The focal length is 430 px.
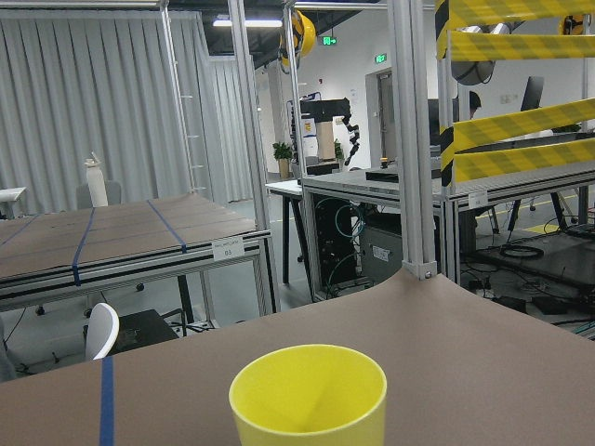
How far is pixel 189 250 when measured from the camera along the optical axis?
1.07 metres

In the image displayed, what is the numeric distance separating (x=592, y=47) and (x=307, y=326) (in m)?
1.72

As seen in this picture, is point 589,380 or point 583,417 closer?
point 583,417

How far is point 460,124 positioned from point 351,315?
3.567ft

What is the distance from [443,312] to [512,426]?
0.614 feet

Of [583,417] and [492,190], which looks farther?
[492,190]

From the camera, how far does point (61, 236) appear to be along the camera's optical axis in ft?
4.56

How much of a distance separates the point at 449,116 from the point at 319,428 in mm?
1252

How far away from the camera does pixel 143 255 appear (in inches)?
40.64

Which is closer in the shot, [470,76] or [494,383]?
[494,383]

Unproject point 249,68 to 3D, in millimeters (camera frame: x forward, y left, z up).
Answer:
(1075, 119, 390)

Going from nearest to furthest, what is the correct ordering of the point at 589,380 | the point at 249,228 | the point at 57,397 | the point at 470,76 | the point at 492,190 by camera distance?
the point at 589,380 → the point at 57,397 → the point at 249,228 → the point at 492,190 → the point at 470,76

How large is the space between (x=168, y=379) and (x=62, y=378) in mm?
112

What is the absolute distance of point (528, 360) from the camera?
1.216ft

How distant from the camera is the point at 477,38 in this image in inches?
53.68

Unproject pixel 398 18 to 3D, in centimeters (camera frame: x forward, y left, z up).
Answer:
(50.5, -11.8, 24.3)

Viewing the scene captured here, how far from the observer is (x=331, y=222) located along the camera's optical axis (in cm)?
259.0

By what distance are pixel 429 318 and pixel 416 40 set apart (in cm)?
32.1

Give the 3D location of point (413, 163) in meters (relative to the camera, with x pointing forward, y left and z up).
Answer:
(0.532, -0.143, 0.075)

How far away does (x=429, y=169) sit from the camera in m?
0.54

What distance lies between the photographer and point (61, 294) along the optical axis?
977 millimetres

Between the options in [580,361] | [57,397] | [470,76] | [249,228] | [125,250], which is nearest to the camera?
[580,361]

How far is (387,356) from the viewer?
40.4cm
